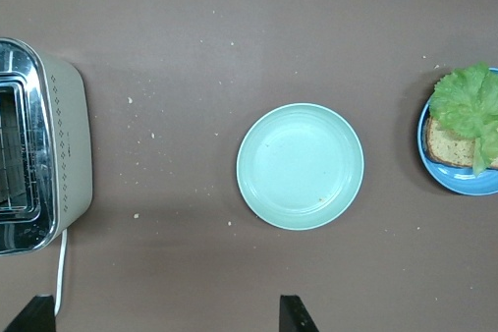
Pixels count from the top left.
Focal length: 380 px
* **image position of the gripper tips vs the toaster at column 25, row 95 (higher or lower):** lower
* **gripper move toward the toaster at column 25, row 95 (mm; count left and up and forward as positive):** (174, 109, 261)
